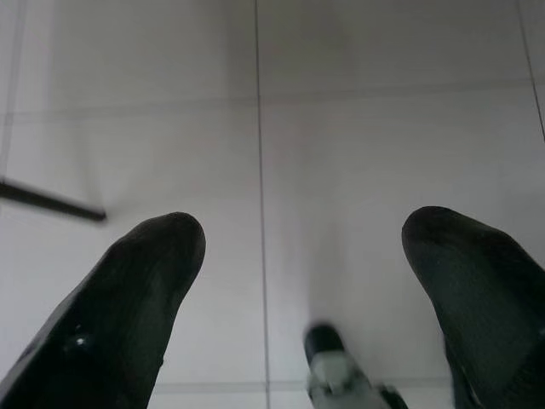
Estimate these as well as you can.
> How much more remote from the camera is pixel 11,56 than pixel 164,294?
A: 125.4 cm B: 78.4 cm C: 49.0 cm
B: 78.4 cm
> Which is the closer of the two, pixel 91,76 or pixel 289,377?
A: pixel 91,76 B: pixel 289,377
B: pixel 289,377
> Which is closer: pixel 171,249, pixel 318,256?
A: pixel 171,249 B: pixel 318,256
A: pixel 171,249
> How much distance separates the camera from pixel 114,45?
A: 85.6 cm B: 41.0 cm C: 19.7 cm
A: 85.6 cm
